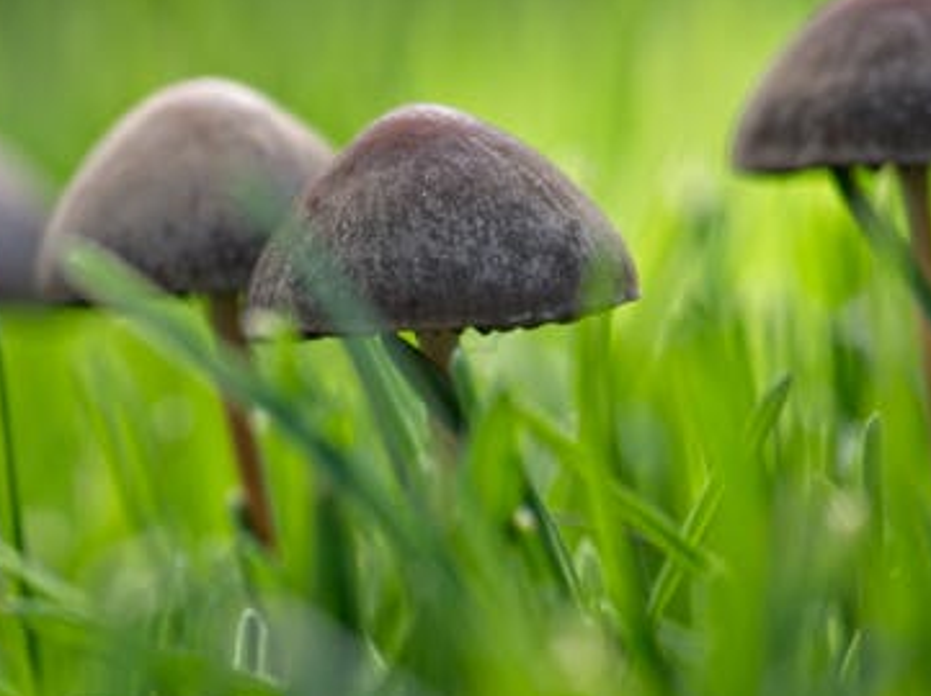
Is the breadth of the small mushroom at <194, 215> smaller than 1 cm? -> No
What would a ruler say the mushroom cap at <439, 235> is, lengthwise? -> About 2.3 cm
